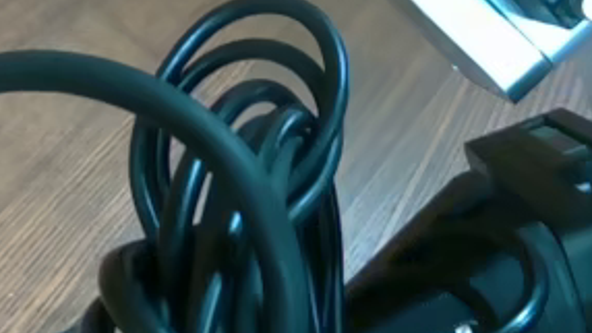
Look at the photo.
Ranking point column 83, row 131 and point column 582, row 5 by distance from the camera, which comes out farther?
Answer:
point column 83, row 131
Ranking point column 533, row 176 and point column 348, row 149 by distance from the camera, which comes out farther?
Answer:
point column 348, row 149
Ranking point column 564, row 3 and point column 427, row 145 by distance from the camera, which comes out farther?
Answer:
point column 427, row 145
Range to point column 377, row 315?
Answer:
Around 13.5cm.
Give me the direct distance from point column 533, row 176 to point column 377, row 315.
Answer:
Approximately 4.2cm.
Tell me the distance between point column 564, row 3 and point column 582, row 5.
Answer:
Around 0.3cm.
